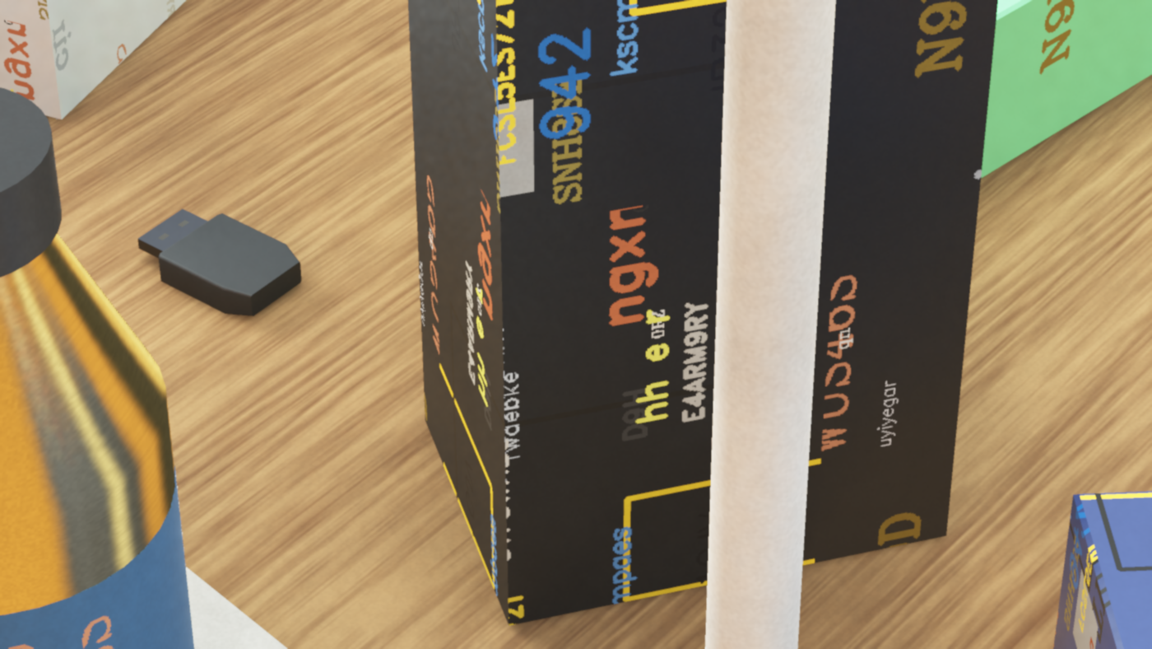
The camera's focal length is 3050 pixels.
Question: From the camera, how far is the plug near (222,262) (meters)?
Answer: 0.648

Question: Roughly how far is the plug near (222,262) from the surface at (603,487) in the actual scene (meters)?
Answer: 0.131

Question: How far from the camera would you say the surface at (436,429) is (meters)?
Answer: 0.606

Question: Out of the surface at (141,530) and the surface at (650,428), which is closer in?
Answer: surface at (141,530)

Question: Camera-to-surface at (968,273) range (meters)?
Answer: 0.550

